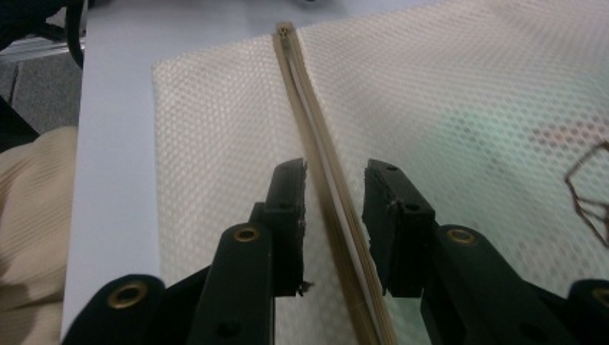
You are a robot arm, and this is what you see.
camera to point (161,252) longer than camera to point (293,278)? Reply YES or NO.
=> YES.
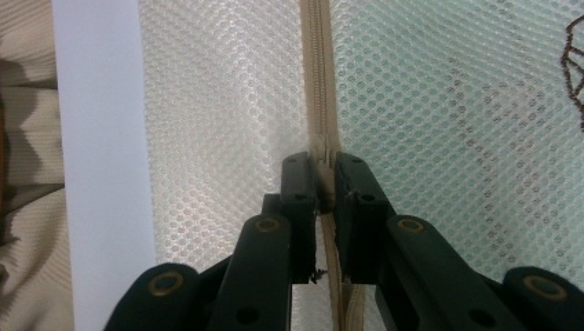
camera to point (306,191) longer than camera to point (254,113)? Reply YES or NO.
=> NO.
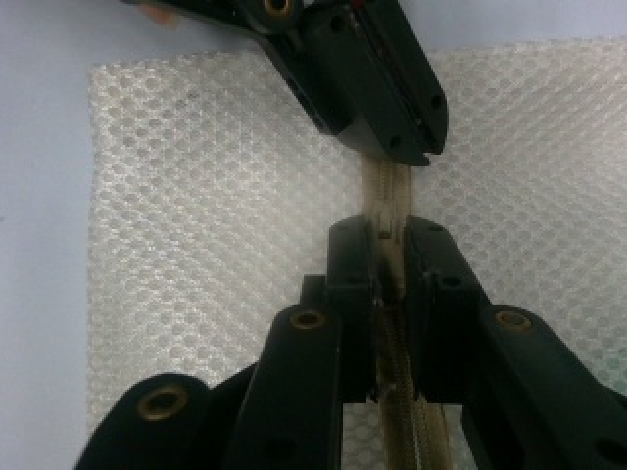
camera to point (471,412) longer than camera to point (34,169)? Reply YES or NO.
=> NO.
